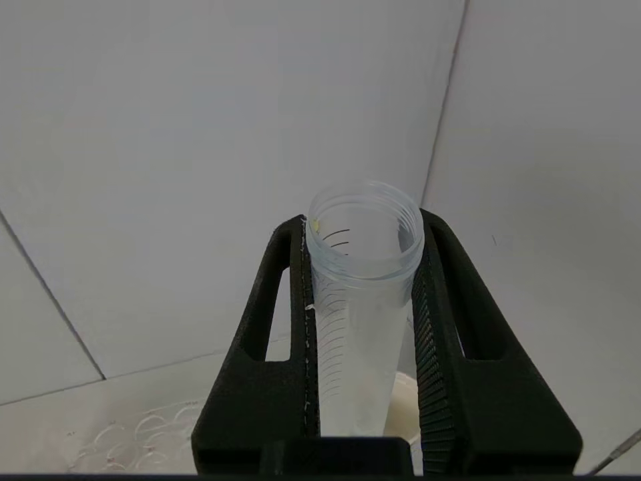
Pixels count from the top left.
Input: Give me the depth of the point at column 1, row 339.
Output: 43.8cm
Input: Tell me how far into the scene the point at column 561, row 436 sits, measured from the camera.
Output: 8.9cm
Input: How far off is the point at column 75, row 437 from whoever took this picture?
Output: 48.0cm
Input: The point at column 376, row 159 vs the point at column 594, row 62: is the first one farther from the camera?
Output: yes
Input: If you measured straight from the point at column 594, row 62 to the point at column 493, row 238 with a ruler, what would you get?
Output: 16.6cm
